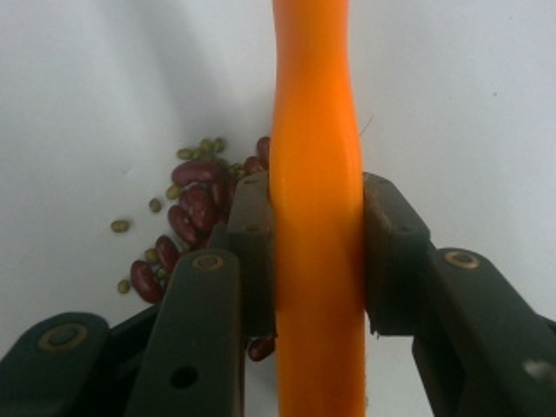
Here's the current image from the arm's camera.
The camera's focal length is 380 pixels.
Input: What's the distance between pixel 92,197 and pixel 284,289, in inches?
Output: ~3.3 inches
Input: Along the viewing direction, how far away is pixel 464,160, in inches?
Output: ~7.1 inches
Input: Where along the depth axis is pixel 537,395, counting from the camera, in inches?
Output: ~1.7 inches
Input: Which is further off, pixel 284,289 or pixel 202,178?
Output: pixel 202,178
Input: Distance from pixel 202,178 to pixel 483,299, in inches?
Output: ~4.1 inches
Input: Which of these is closer to the viewer: pixel 483,299 or pixel 92,197?
Output: pixel 483,299
Input: What is the depth value of pixel 139,106, in inches?
Output: ~5.4 inches
